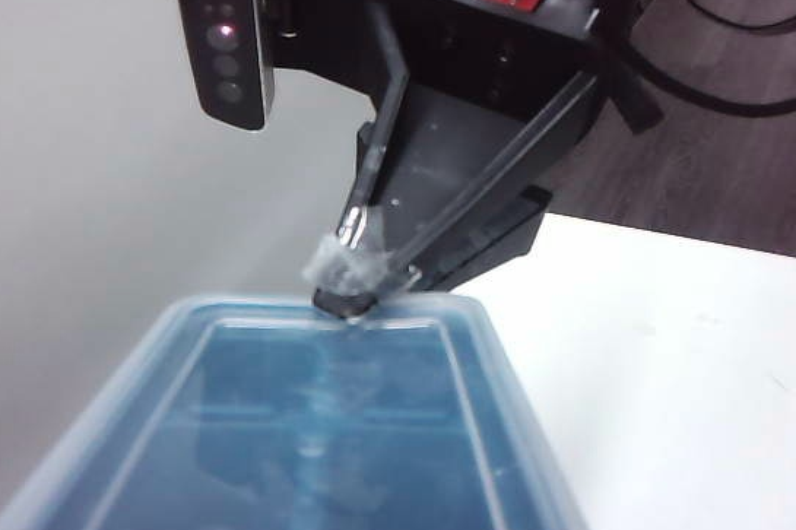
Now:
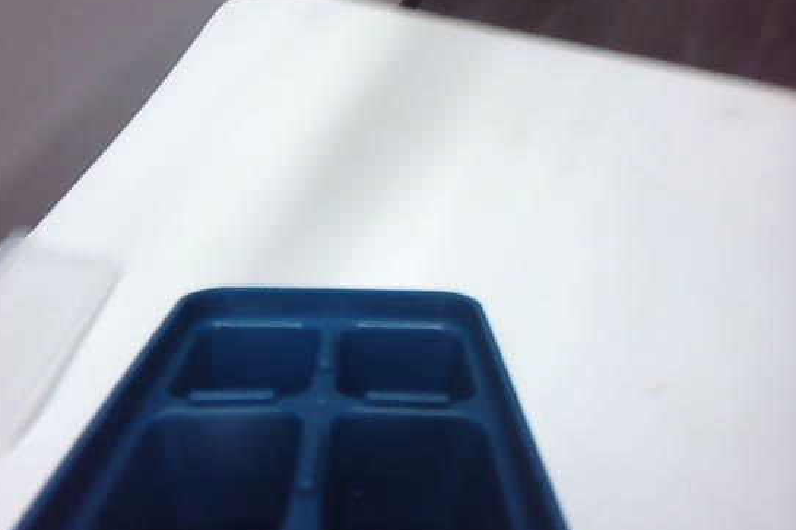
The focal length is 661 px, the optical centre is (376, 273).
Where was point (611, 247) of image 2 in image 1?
[739, 449]
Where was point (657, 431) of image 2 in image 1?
out of view
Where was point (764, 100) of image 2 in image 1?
out of view
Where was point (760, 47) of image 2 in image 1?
out of view
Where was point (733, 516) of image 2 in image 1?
out of view
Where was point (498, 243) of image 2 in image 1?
[626, 443]
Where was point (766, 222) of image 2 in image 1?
out of view
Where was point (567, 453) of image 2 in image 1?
out of view
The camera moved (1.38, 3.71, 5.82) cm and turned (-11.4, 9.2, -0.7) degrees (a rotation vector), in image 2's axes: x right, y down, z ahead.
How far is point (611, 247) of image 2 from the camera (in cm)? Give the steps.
Same point in image 1: (739, 449)
Lens distortion: small
Without the rotation = (739, 449) rotated by (11.4, -9.2, 0.7) degrees = (601, 309)
Shift in y = 309 − 247 = 62 px
Pixels from centre = 309 − 273 = 36 px
Depth = (focal length × move down − pixels from centre × move ahead) ÷ shift = (661 × 3.71 − 36 × 5.82) ÷ 62 = (2452.31 − 209.52) ÷ 62 = 2242.79 ÷ 62 = 36.2 cm
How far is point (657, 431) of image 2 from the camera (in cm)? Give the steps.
Same point in image 1: out of view, so can't triangulate
Depth by eye ≈ 30.1 cm
